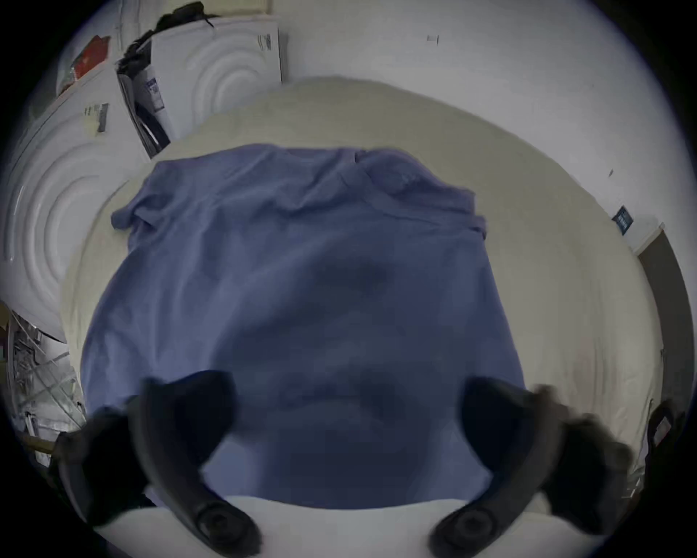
3D distance between pixel 448,179 and pixel 352,289 - 180 mm.
pixel 448,179 vs pixel 482,264 depth delta - 53 mm.
pixel 317,219 camera distance - 154 mm.
lens-to-pixel 450,111 distance - 414 mm.
true distance pixel 436,140 to pixel 482,264 - 238 mm.
pixel 436,140 vs pixel 357,279 closest - Pixel 357,279.
